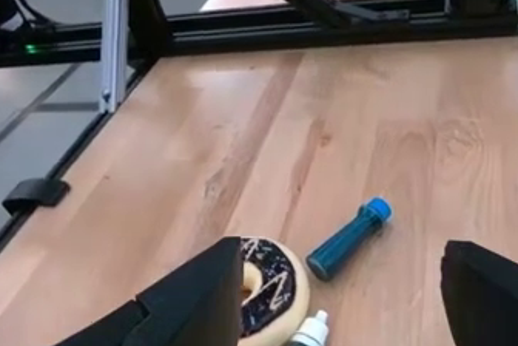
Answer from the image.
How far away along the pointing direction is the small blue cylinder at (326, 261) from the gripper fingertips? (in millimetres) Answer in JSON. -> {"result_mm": 164}
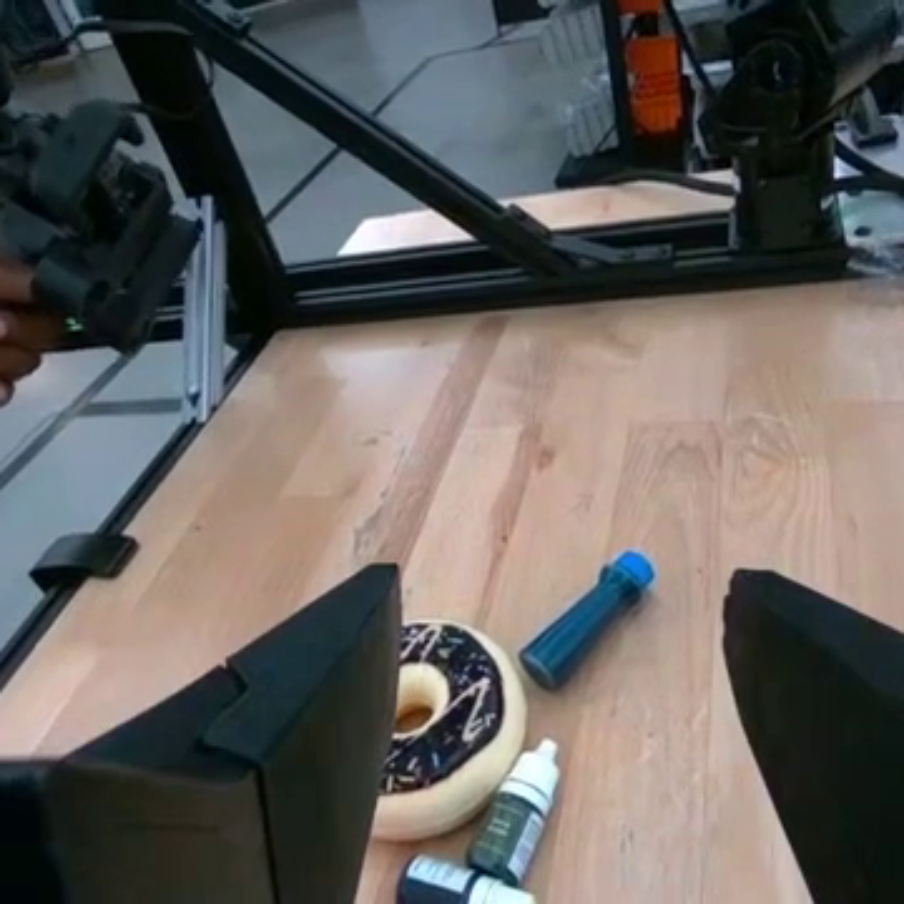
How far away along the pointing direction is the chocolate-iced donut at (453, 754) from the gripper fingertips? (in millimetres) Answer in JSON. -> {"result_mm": 119}
